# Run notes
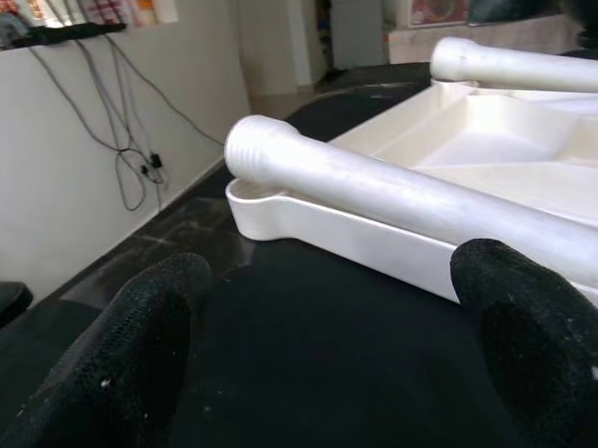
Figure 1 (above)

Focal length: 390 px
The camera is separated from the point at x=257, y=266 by 0.263 m.
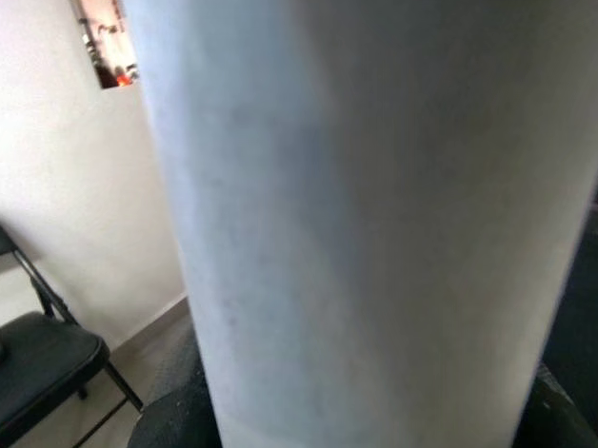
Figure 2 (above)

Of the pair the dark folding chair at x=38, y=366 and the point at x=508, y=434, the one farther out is the dark folding chair at x=38, y=366.
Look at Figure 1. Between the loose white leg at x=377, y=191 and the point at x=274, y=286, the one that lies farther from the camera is the point at x=274, y=286.
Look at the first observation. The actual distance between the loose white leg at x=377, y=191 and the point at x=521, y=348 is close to 0.141 m.
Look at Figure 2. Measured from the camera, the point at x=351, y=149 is 0.041 m away.
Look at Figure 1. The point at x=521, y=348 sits 0.072 m from the camera.
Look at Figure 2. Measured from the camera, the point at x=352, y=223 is 0.044 m away.
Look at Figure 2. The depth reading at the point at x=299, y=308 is 0.049 m.
